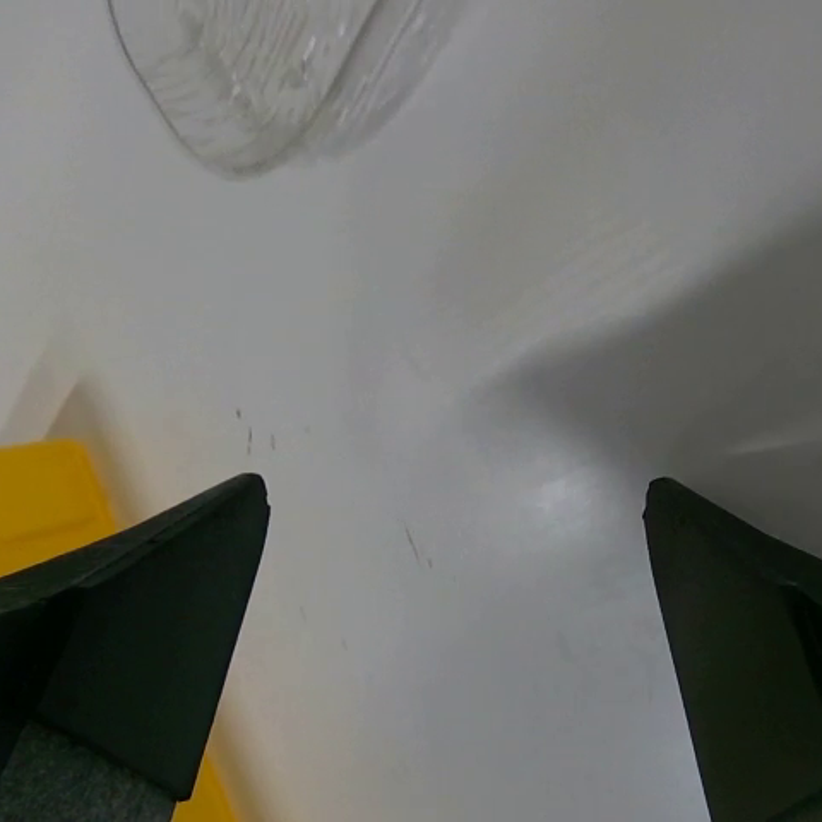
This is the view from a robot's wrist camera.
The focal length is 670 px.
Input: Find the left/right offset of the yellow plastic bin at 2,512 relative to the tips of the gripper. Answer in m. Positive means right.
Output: -0.208
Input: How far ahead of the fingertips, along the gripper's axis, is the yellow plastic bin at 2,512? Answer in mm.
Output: 72
